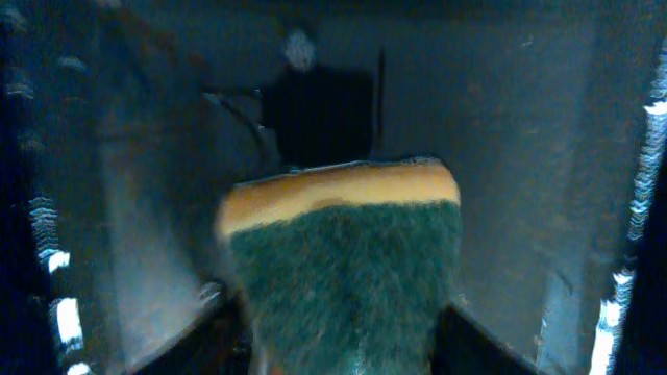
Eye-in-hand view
range to the spot at pixel (x=550, y=226) (cm): 9.9
the spot at pixel (x=483, y=119) distance from lens (cm): 9.1
the spot at pixel (x=204, y=24) z distance from camera (cm): 8.1
distance between the spot at pixel (x=204, y=24) and the spot at pixel (x=465, y=118) (cm): 7.0
the spot at pixel (x=244, y=171) camera depth (cm): 9.0
depth separation the spot at pixel (x=4, y=152) to the spot at pixel (x=619, y=303) (cm): 2.7
estimated 3D distance, the spot at pixel (x=550, y=226) to the spot at pixel (x=619, y=303) (cm): 3.8
